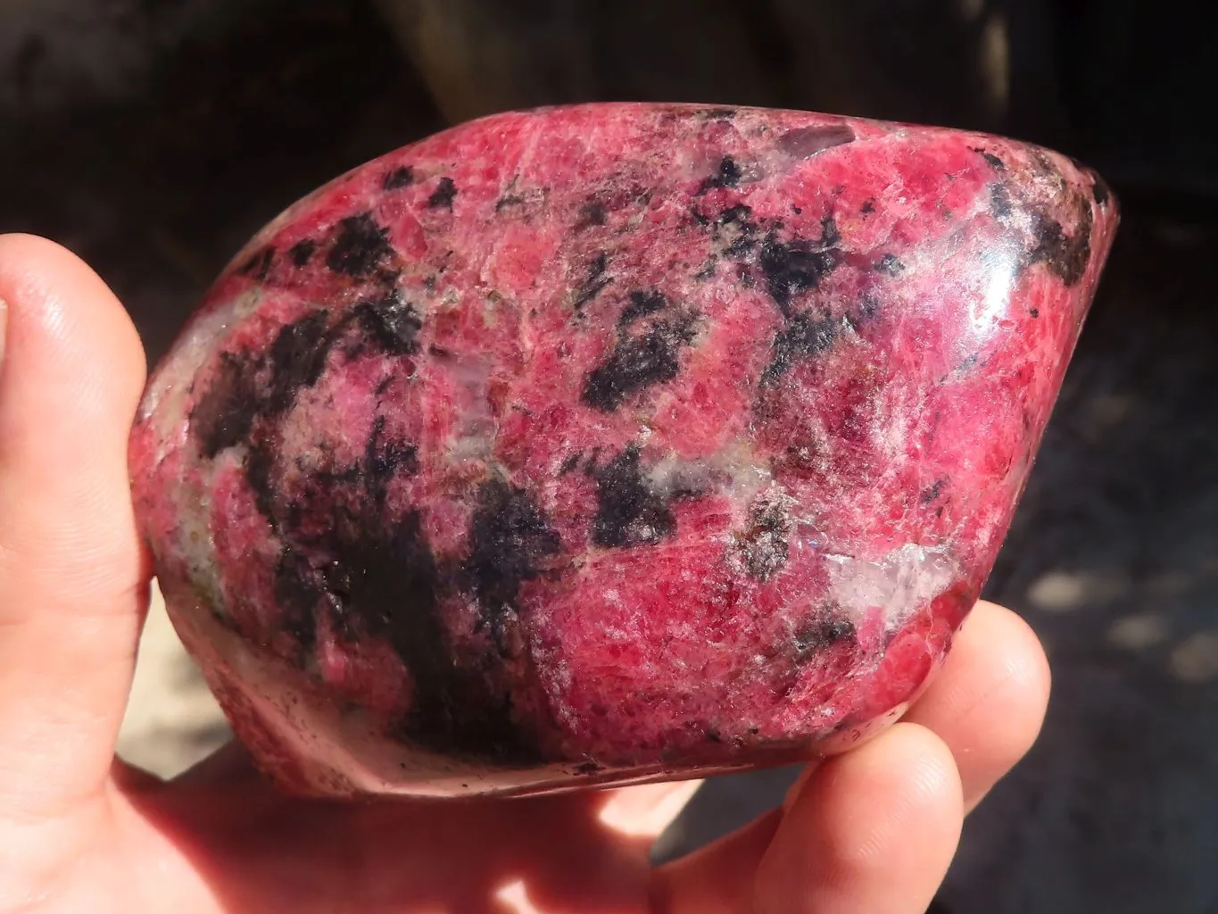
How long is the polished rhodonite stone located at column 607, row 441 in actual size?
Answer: 11.2 centimetres
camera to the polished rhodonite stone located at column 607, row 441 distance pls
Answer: 18.8 centimetres
